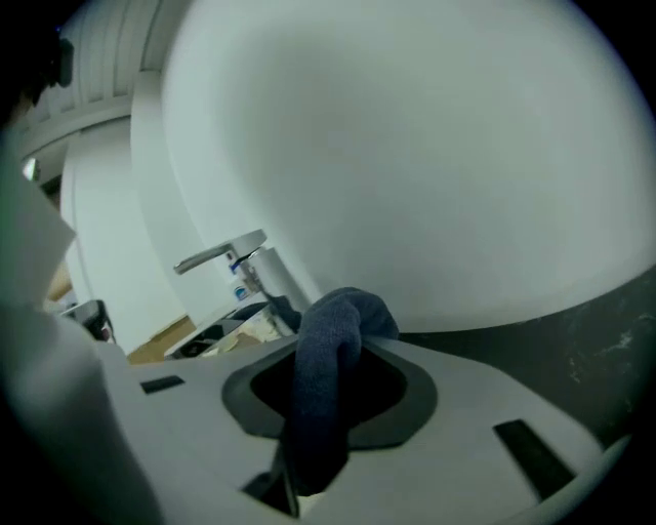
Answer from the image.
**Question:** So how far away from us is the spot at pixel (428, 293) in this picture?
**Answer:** ~13.8cm

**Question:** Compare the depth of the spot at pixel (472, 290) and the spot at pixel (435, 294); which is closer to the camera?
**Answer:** the spot at pixel (472, 290)

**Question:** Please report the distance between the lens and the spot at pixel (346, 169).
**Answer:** ~12.9cm

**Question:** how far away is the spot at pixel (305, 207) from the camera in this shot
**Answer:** ~17.8cm

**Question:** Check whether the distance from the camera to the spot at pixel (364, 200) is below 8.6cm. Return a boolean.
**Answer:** false

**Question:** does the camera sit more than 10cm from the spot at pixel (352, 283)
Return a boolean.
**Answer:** true

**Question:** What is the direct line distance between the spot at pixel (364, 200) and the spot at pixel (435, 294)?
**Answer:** ~11.5cm

